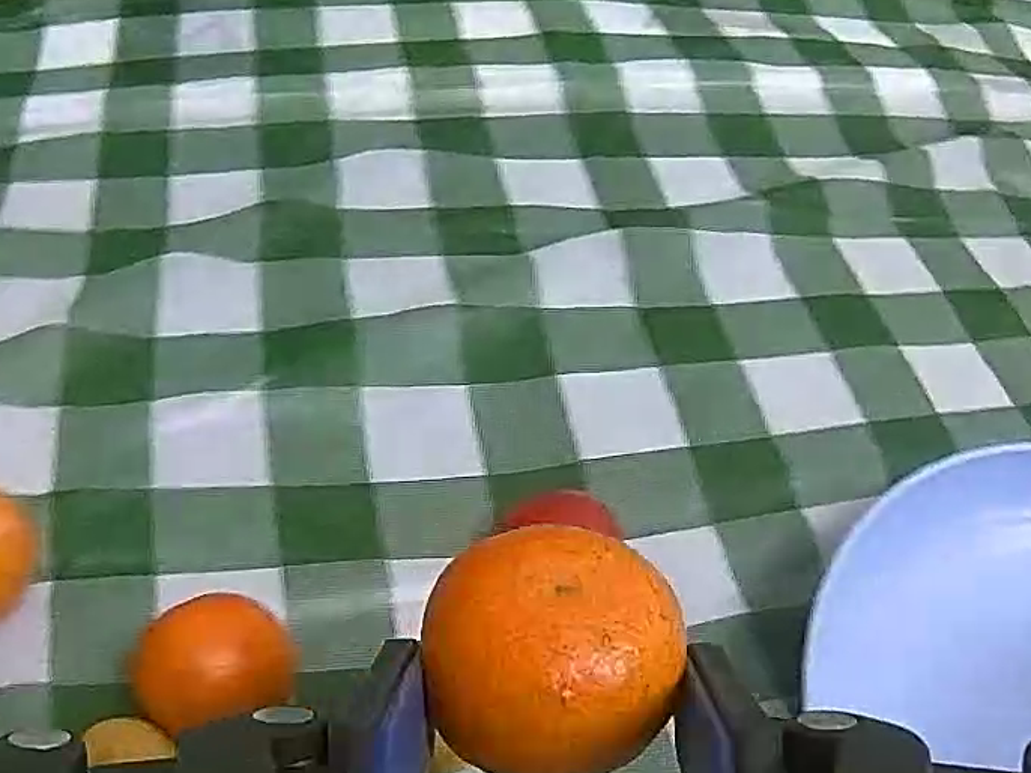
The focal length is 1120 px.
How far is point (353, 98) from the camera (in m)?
0.43
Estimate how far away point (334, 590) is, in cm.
28.7
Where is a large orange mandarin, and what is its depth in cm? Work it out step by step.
Position in the image: (553, 639)
Edges: (423, 654), (684, 654)
Apparent size = 684 - 423 = 261 px
Actual size ≈ 3.4 cm
Distance from the camera = focal length × actual size / apparent size = 1120 × 3.4 / 261 = 14.6 cm
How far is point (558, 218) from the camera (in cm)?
40.4
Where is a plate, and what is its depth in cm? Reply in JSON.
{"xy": [1021, 591], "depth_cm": 31.0}
